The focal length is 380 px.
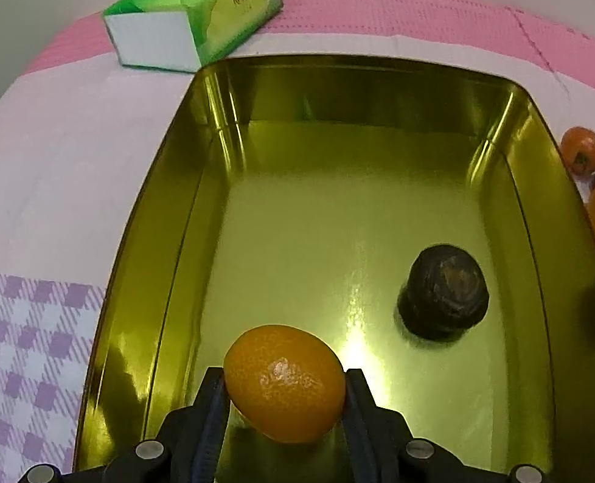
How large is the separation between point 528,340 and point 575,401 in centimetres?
3.8

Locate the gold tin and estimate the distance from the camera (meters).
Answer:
[141, 209], 0.131 meters

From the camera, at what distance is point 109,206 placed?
0.643ft

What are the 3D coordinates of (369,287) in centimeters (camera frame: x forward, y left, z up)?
(16.1, -3.2, -2.0)

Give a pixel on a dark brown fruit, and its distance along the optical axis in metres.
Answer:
(445, 291), 0.134 metres

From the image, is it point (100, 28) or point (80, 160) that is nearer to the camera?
point (80, 160)

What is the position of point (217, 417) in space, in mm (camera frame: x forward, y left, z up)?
(93, 22, -48)

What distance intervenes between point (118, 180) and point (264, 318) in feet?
0.419

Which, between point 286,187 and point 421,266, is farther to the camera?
point 286,187

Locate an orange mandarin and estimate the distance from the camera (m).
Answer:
[284, 391], 0.099 m

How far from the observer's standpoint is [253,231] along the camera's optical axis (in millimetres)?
179

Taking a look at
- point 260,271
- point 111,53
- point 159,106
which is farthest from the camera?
point 111,53

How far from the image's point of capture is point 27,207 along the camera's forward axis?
8.01 inches

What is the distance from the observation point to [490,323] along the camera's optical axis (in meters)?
0.149

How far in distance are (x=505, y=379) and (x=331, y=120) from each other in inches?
6.55

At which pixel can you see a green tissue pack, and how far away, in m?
[196, 10], 0.220 m

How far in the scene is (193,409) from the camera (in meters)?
0.089

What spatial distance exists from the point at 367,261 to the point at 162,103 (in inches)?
7.30

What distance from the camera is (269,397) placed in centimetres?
9.9

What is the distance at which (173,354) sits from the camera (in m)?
0.147

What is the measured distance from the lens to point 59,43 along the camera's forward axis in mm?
357
